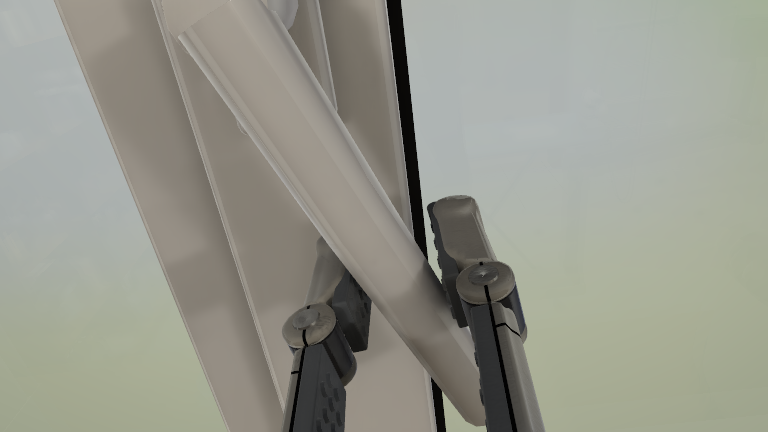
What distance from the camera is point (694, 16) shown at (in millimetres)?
220

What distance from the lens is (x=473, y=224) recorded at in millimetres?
122

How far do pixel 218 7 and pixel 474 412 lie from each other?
0.374 feet

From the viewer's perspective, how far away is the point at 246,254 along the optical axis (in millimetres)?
166

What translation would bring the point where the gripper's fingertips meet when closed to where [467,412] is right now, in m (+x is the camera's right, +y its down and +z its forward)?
(0.018, 0.040, 0.007)

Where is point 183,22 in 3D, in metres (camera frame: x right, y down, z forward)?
(-0.036, -0.035, 0.090)

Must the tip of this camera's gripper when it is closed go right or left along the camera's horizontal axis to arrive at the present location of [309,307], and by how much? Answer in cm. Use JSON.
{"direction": "left", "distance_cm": 2.1}

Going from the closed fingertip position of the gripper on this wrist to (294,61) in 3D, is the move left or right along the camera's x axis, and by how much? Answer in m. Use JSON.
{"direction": "left", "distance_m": 0.021}

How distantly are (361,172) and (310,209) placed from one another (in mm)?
13

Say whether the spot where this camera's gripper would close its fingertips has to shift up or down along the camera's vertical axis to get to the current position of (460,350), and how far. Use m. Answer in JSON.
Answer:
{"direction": "down", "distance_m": 0.020}

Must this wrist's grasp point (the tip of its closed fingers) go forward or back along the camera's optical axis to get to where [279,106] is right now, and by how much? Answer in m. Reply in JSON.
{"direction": "back", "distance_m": 0.037}

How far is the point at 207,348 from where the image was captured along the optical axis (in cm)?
21.4

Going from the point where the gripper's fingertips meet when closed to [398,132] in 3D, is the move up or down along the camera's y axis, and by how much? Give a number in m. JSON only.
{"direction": "up", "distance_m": 0.038}

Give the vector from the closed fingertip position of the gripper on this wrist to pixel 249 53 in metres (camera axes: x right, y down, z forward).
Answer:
(-0.028, -0.042, -0.041)

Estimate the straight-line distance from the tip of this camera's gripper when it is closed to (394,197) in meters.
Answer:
0.034

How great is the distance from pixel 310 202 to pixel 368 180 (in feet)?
0.042

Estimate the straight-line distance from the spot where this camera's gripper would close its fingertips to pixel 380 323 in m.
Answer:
0.058

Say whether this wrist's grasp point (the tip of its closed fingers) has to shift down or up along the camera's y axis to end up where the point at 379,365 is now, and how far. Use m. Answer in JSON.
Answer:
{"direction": "down", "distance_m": 0.043}

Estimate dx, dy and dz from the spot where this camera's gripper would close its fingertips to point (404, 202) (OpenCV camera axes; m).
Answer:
(0.002, -0.018, 0.031)

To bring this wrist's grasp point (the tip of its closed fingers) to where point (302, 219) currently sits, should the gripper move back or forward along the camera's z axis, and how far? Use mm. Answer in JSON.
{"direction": "forward", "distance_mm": 32}
